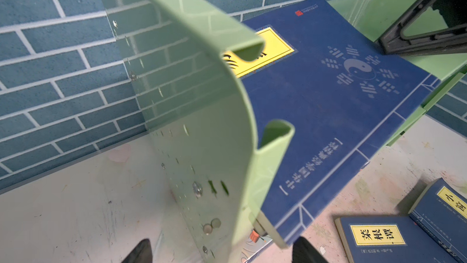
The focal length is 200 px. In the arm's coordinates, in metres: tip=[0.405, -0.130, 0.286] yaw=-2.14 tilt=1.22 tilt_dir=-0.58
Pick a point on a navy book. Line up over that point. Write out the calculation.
Navy book: at (397, 259)
Where the gripper would land: (219, 246)
Error right in the picture ≈ 0.314 m
Error up in the picture ≈ 0.054 m (measured parallel to the ground, though from here the point appears below the landing spot)
Picture right, in the arm's axes = (cos(yaw), sin(yaw)) = (cos(-2.14), sin(-2.14)) = (-0.539, -0.842)
Picture up, in the arm's axes = (-sin(yaw), cos(yaw)) = (0.842, -0.539)
Move = error right · picture right + error up · picture up = 0.314 · (-0.539, -0.842) + 0.054 · (0.842, -0.539) = (-0.124, -0.293) m
Target = tip + move = (0.405, -0.130) + (-0.124, -0.293) = (0.281, -0.423) m
Distance to move = √((-0.124)² + (-0.293)²) = 0.318 m
Lined up before moving (within 0.02 m)? 0.318 ≥ 0.02, so no
